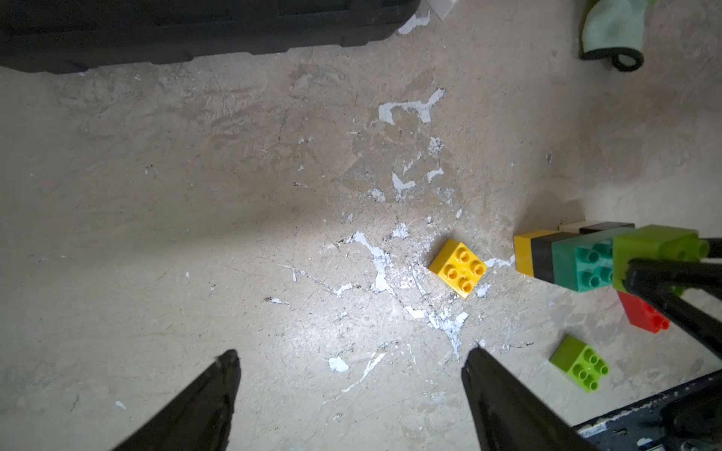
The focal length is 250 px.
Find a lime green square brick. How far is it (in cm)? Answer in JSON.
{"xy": [575, 357], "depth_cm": 22.9}
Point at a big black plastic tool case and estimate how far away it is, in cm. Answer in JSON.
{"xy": [58, 36], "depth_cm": 13.0}
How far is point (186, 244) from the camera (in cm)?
19.1
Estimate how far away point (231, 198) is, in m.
0.19
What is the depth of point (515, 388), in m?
0.07
